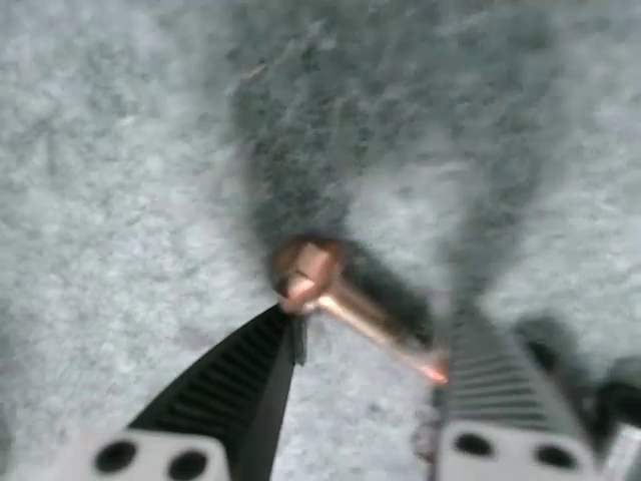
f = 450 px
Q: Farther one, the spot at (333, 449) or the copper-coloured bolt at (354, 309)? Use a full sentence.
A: Seen from the camera, of the spot at (333, 449) and the copper-coloured bolt at (354, 309) the further one is the spot at (333, 449).
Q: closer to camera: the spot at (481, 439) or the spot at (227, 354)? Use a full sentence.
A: In the depth comparison of the spot at (481, 439) and the spot at (227, 354), the closer one is the spot at (481, 439).
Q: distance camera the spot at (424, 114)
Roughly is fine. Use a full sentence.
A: In this image, the depth of the spot at (424, 114) is roughly 4 in.
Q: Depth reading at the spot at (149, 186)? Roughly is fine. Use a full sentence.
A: From the viewpoint of this photo, the spot at (149, 186) is 4 in away.
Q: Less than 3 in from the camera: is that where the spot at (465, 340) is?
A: No.
